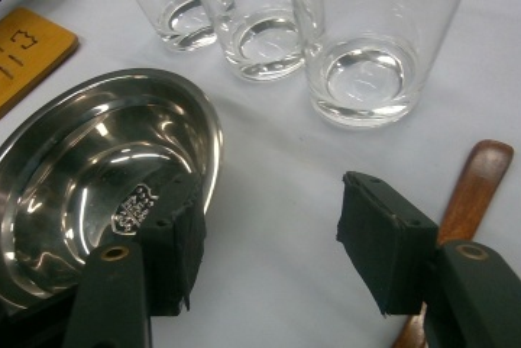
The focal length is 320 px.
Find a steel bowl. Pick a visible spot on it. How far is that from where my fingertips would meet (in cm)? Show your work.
Where the fingertips would meet: at (270, 193), depth ≈ 11.2 cm
Steel bowl: at (125, 134), depth ≈ 19.4 cm
Ahead = object depth - fingertip depth = 19.4 - 11.2 = 8.2 cm
Right of the fingertips ≈ -8.3 cm
Down from the fingertips ≈ -3.1 cm
Total distance = sqrt(ahead^2 + right^2 + down^2) = sqrt(8.2^2 + (-8.3)^2 + (-3.1)^2) = 12.1 cm
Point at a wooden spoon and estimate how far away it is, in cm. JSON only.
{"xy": [489, 158], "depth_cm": 14.7}
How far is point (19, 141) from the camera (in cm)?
17.4
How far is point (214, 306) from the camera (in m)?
0.150
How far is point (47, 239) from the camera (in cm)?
17.2
